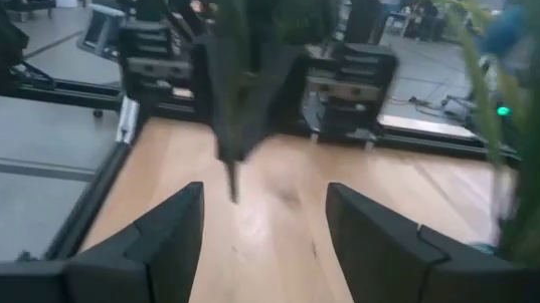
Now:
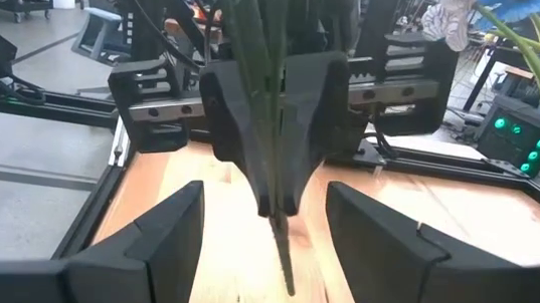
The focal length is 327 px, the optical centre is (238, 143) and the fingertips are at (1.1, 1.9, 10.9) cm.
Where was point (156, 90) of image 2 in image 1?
[154, 50]
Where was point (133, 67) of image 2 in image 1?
[138, 25]
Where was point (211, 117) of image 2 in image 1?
[195, 82]
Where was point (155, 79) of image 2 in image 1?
[155, 40]
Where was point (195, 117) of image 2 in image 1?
[181, 79]
